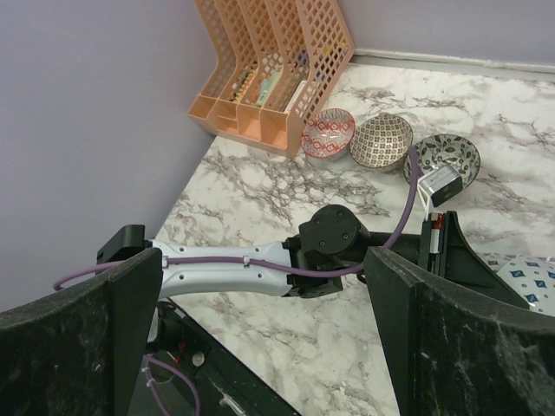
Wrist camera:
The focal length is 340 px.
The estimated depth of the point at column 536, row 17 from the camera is 54.1 cm.
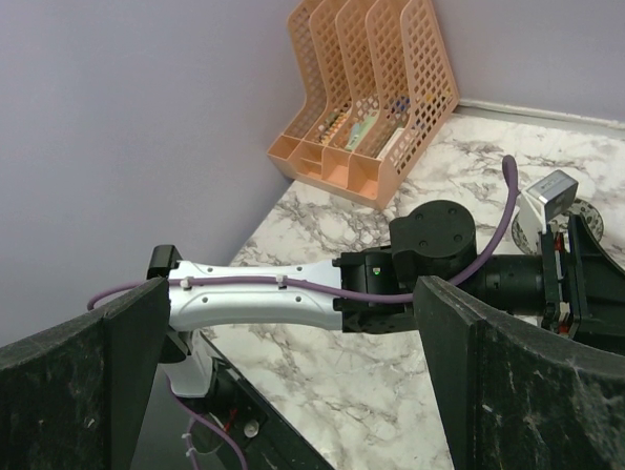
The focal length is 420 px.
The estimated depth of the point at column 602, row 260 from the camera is 34.3 cm.
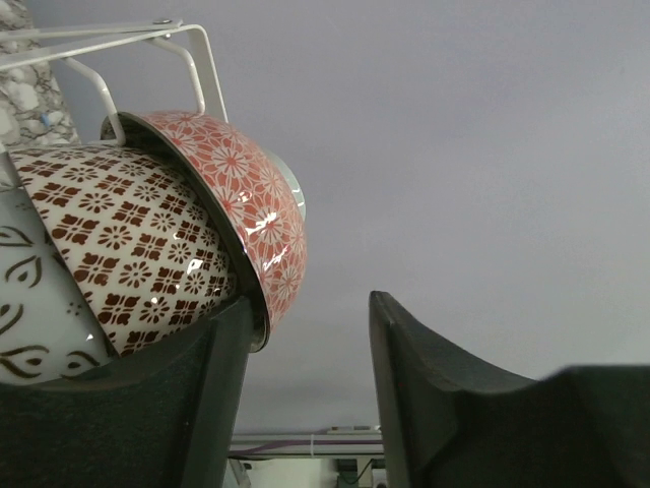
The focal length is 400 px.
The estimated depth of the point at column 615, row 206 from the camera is 45.7 cm.
